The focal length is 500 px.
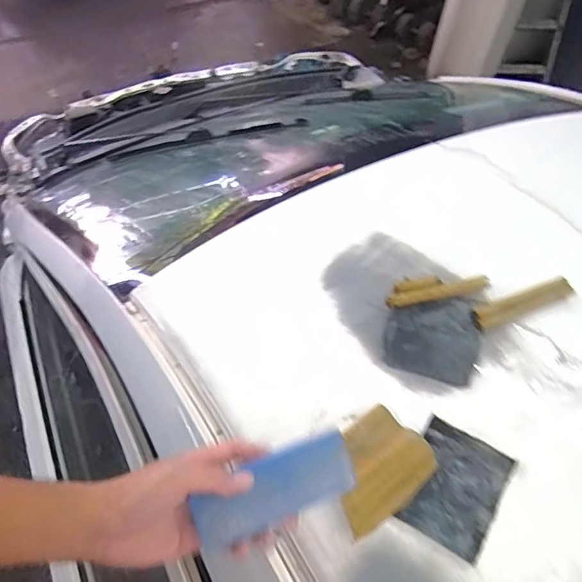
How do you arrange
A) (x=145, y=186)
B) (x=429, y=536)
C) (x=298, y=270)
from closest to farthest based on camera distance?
1. (x=429, y=536)
2. (x=298, y=270)
3. (x=145, y=186)

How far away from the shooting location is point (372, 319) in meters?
0.634

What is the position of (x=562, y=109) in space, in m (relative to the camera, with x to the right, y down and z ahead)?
(0.540, -0.362, 0.993)

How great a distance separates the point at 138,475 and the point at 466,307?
432 millimetres

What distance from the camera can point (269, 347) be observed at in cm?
62.3

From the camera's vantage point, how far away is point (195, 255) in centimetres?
75.4

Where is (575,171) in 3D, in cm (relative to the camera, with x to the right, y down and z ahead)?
(45.7, -19.2, 80.0)

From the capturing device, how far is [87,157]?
4.580 feet

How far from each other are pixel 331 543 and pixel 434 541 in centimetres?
9.7

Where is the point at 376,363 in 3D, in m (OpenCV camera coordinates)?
(0.103, 0.086, 0.598)

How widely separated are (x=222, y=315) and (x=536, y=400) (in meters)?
0.393

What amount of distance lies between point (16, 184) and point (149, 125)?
441mm

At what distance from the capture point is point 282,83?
1643 millimetres

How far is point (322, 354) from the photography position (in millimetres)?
609

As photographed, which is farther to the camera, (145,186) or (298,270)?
(145,186)

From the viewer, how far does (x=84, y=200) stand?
126.1 centimetres

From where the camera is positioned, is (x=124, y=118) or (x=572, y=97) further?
(x=124, y=118)

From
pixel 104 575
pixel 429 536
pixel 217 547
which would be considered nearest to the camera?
pixel 217 547

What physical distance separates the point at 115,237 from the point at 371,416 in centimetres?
100.4

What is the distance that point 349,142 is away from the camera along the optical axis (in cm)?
99.4

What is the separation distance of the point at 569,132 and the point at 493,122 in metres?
0.144

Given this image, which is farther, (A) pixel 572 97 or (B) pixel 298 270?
(A) pixel 572 97

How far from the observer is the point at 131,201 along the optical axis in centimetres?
127.5
